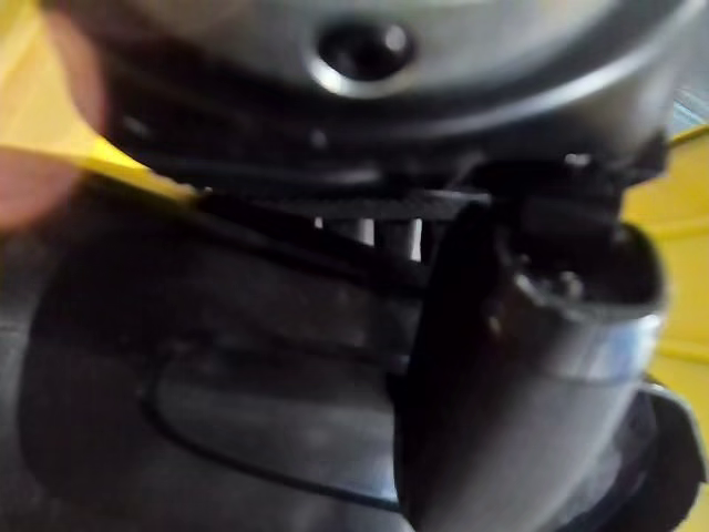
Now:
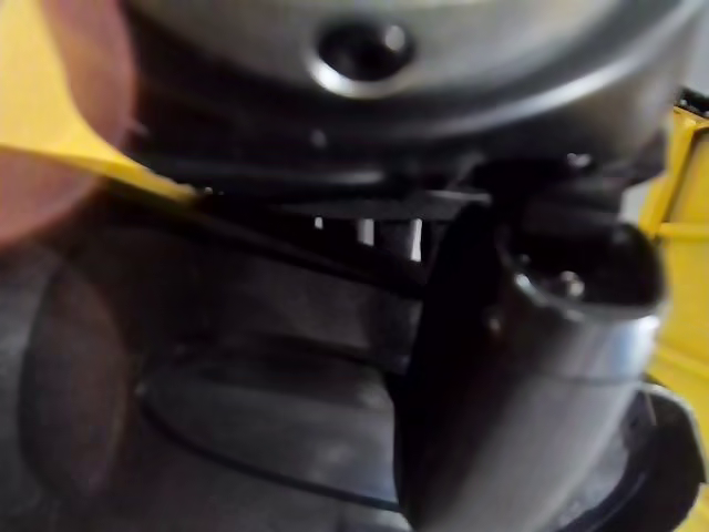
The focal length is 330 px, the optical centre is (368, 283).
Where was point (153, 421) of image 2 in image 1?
moved
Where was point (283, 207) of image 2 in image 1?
on the gripper
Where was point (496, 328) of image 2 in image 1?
on the gripper
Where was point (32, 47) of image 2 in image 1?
out of view
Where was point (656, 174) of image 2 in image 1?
on the gripper
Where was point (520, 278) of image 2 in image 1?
on the gripper
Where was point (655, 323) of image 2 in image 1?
on the gripper
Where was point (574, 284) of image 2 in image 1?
on the gripper
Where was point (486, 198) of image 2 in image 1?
on the gripper
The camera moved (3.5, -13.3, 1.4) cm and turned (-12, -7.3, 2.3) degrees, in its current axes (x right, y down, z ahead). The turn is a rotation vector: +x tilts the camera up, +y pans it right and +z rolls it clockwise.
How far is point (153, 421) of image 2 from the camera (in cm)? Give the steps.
Match in image 1: it moved, so can't triangulate
Estimated depth: about 10.1 cm
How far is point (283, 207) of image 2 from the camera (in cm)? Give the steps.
Match in image 1: it moves with the camera, so can't triangulate
Estimated depth: about 7.4 cm
